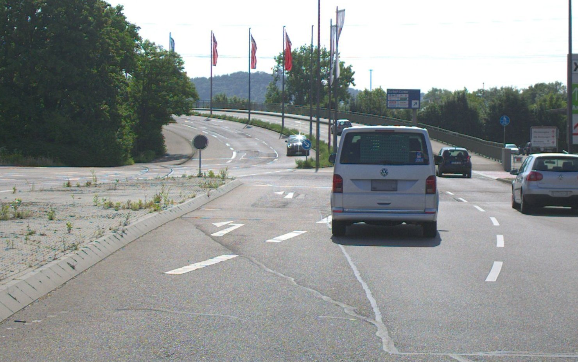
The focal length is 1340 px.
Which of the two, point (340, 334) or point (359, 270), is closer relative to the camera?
point (340, 334)

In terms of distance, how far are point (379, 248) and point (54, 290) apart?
315 inches

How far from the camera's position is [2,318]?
11.0 m

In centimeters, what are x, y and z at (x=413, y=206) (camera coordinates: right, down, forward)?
(207, 42, 2217)

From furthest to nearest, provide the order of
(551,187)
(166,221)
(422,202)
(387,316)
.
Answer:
(551,187) > (166,221) > (422,202) > (387,316)

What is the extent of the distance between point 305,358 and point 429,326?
7.04 ft

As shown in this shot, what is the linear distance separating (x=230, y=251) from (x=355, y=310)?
7068 mm

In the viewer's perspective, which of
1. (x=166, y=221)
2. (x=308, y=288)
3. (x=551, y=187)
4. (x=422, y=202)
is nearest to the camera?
(x=308, y=288)

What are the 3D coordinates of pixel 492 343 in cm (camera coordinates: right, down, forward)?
(161, 127, 1061)

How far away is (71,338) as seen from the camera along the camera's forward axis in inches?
411

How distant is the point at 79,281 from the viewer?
14712 mm

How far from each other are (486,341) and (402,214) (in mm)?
11514

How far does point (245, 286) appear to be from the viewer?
14636mm

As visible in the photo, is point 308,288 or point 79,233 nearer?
point 308,288

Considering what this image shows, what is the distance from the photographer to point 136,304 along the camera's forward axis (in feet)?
42.2

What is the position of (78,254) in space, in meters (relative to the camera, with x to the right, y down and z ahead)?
(-2.59, 0.89, 16.47)

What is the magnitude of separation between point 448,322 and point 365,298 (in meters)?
1.93

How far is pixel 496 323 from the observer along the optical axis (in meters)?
11.7

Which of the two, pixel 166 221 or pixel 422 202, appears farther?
pixel 166 221

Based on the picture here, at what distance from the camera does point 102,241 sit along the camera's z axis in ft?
61.4

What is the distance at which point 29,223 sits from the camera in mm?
22061

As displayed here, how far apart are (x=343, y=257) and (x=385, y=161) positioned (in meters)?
3.67

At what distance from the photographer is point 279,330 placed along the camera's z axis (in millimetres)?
11104
